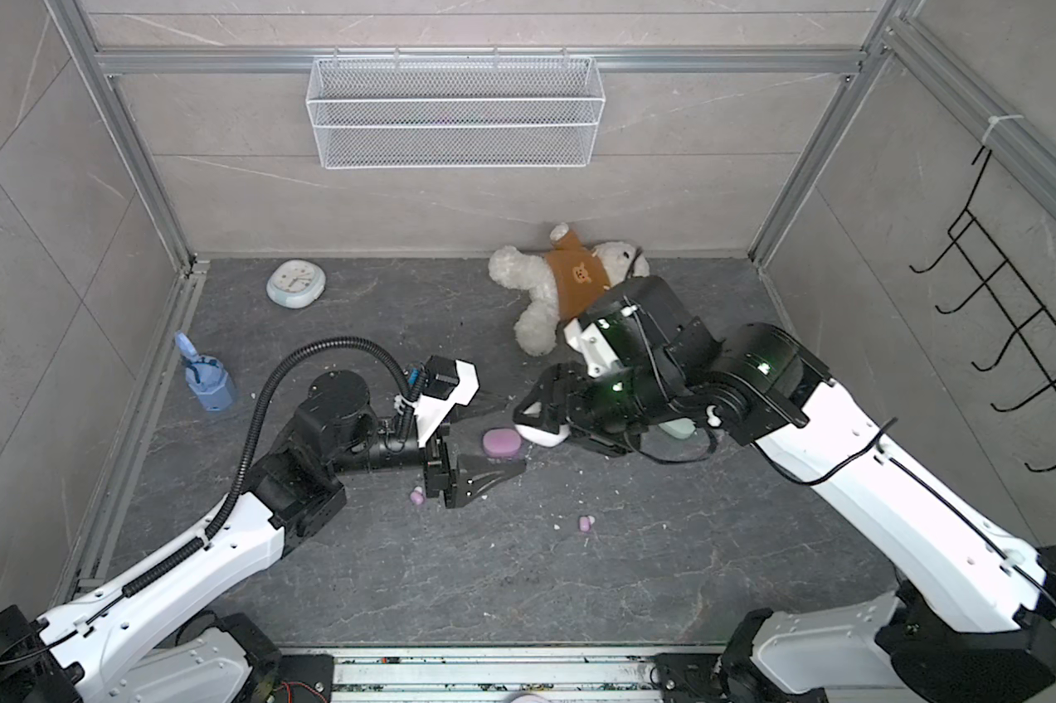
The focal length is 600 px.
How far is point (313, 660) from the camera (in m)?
0.761
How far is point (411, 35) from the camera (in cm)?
92.1
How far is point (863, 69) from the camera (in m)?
0.939
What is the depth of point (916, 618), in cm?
45.9
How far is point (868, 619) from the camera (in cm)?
51.4
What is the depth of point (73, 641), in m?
0.420
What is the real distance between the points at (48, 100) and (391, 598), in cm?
83.9
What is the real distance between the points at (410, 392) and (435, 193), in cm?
65.9
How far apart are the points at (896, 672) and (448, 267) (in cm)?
89.9
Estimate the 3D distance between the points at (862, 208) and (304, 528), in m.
0.989
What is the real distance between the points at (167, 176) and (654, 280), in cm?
95.1
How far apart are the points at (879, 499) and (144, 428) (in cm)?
99.7
